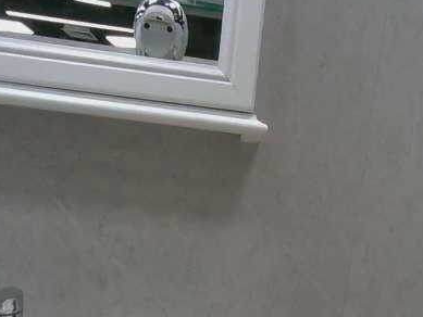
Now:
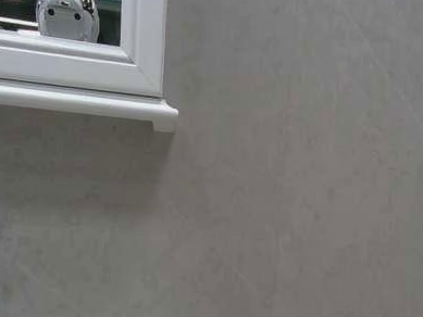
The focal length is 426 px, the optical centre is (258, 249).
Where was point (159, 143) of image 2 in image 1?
[245, 154]
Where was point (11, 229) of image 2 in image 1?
[110, 228]
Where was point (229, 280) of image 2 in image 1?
[303, 286]
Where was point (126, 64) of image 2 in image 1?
[221, 82]
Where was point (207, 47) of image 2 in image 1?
[295, 63]
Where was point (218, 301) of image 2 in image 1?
[290, 305]
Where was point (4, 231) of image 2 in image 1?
[104, 229]
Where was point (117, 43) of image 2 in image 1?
[216, 62]
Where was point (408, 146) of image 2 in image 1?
out of view
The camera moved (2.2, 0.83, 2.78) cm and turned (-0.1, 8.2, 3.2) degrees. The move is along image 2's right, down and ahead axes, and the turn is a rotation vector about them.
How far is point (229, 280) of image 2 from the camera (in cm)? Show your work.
Same point in image 1: (303, 286)
Lens distortion: small
Corrected for the turn = (303, 286) rotated by (0.1, -8.2, -3.2) degrees = (244, 284)
Parallax in x = 244 - 229 = 15 px
Pixels from centre = 244 - 258 = -14 px
Depth = (focal length · move right - pixels from centre · move ahead) / parallax = (426 · 2.2 - (-14) · 2.78) / 15 = (937.2 - (-38.92)) / 15 = 976.12 / 15 = 65.1 cm
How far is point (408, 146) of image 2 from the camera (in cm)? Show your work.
Same point in image 1: out of view, so can't triangulate
Depth by eye ≈ 68.1 cm
